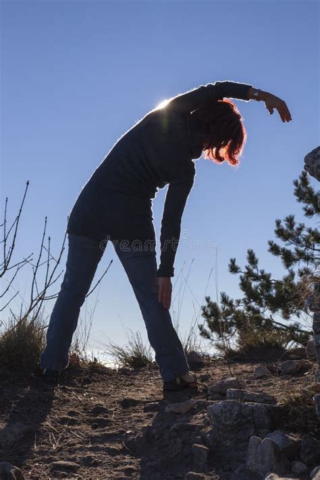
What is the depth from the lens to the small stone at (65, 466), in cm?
261.3
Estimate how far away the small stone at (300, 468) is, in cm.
233.0
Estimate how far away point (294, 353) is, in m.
4.54
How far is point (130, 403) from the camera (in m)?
3.53
